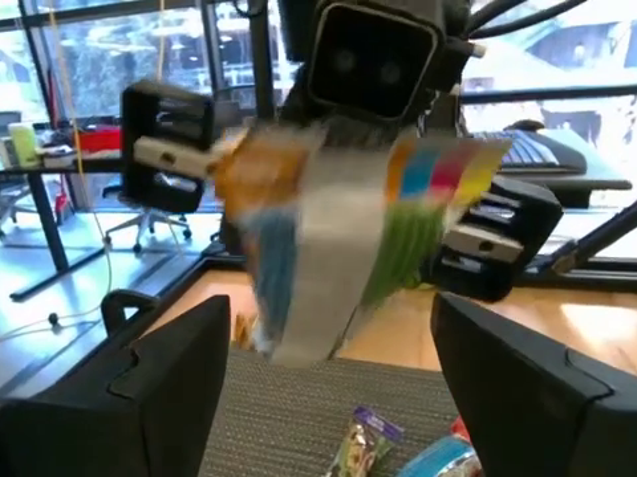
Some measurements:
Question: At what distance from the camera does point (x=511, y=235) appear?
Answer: Around 19.5 centimeters.

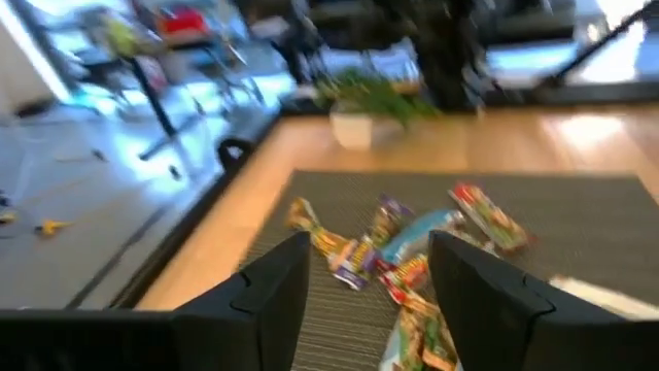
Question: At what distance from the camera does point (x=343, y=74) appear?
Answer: Around 55.1 centimeters.

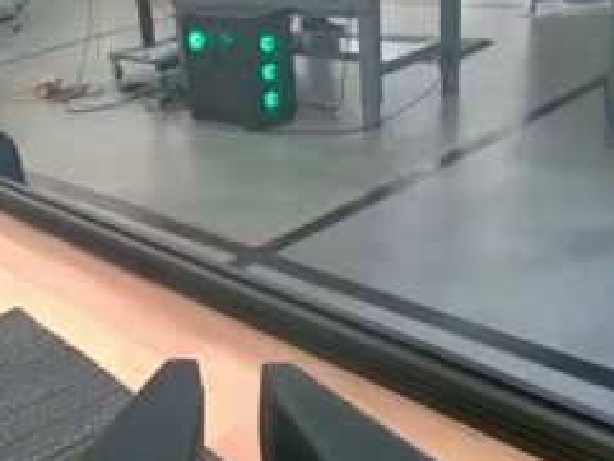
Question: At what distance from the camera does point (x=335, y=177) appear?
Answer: Around 291.1 centimeters.

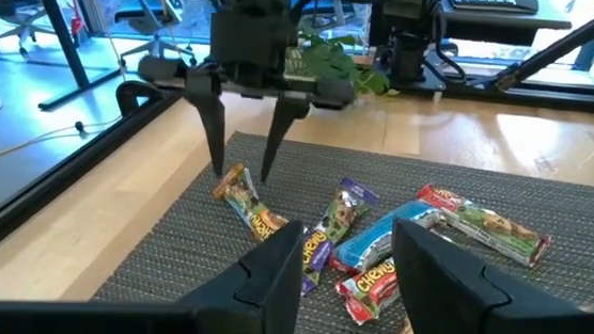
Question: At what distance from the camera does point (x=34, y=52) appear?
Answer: Around 327.1 centimeters.

